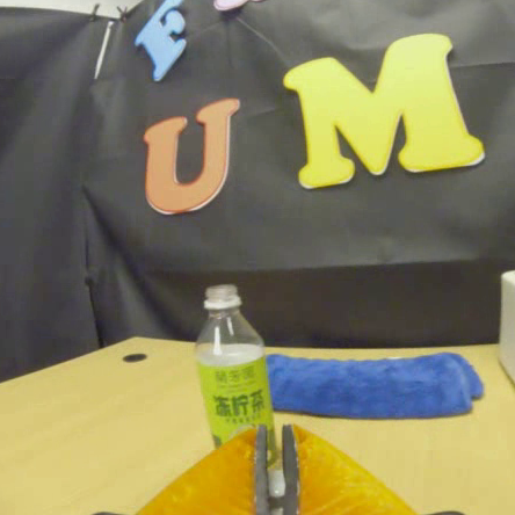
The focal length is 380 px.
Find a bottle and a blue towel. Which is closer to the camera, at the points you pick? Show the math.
Bottle: pixel (231, 346), depth: about 29.6 cm
Blue towel: pixel (421, 386), depth: about 46.0 cm
Comparison: 29.6 < 46.0
Closer: bottle
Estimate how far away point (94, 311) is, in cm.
111.5
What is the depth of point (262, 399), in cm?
30.9
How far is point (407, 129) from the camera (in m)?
0.568
